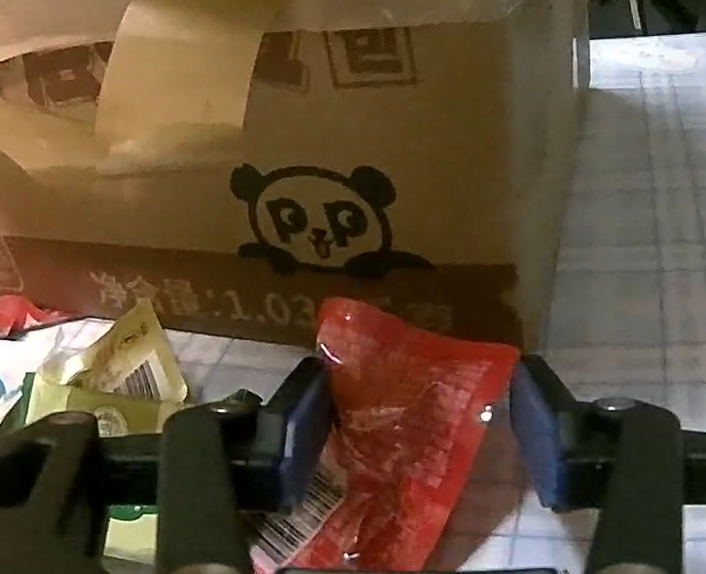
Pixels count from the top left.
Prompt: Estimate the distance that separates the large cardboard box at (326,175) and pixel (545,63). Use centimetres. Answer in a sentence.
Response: My estimate is 6.8 centimetres.

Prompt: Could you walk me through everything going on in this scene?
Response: A shiny red packet sits between the two dark jaws of a gripper, above a pale plaid surface. Behind it is a brown cardboard box printed with a cartoon panda and Chinese writing, with a strip of tape near the top. More small packets in green, yellowish and red lie off to the left.

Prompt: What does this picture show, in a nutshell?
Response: It shows a gripper around a red packet in front of a brown cardboard box with a panda face on it, on a plaid-patterned surface.

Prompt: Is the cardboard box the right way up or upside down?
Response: Right way up

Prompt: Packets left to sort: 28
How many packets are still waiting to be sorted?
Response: There are 28 packets left to sort.

